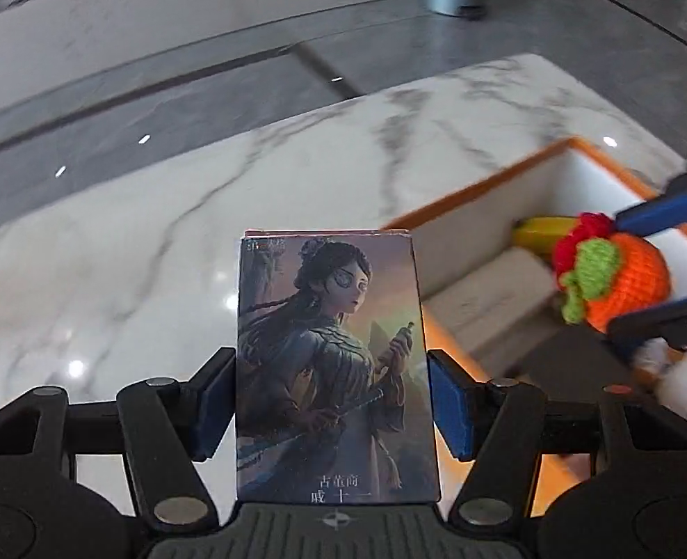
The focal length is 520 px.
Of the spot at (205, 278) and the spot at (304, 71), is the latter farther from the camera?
Yes.
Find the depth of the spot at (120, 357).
37.2 cm.
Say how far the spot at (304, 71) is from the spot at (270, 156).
97.5 cm.
